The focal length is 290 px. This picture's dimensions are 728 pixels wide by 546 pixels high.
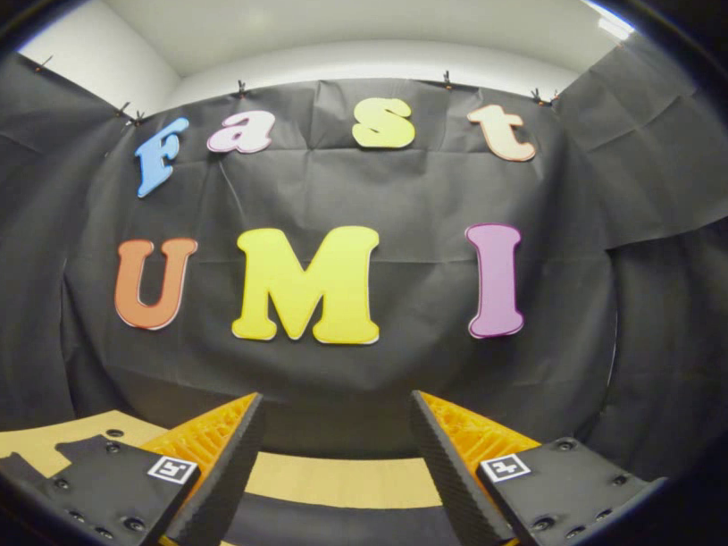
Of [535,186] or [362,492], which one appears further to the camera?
[535,186]

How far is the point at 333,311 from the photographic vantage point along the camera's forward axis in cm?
66.2

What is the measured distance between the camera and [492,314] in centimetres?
65.4

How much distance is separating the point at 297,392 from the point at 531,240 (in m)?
0.753

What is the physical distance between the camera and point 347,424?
1.997 ft

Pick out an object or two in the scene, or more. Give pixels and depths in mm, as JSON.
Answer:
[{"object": "bench", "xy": [335, 480], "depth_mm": 487}]

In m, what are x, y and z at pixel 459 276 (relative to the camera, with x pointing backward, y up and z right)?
(-0.670, -0.009, 0.233)

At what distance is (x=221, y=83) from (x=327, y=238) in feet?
6.611

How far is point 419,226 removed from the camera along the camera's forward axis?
71.2cm

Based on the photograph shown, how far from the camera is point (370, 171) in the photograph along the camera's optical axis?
0.764m

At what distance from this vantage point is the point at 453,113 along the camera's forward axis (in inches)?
32.29

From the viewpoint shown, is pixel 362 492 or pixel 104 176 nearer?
pixel 362 492

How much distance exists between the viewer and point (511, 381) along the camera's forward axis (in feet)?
2.060

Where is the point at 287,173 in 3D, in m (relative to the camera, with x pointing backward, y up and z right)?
(-0.759, 0.326, -0.216)

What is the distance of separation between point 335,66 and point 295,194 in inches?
55.17

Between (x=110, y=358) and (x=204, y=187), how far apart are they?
680 mm

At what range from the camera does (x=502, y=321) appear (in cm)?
65.1

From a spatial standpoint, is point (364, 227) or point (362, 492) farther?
point (364, 227)
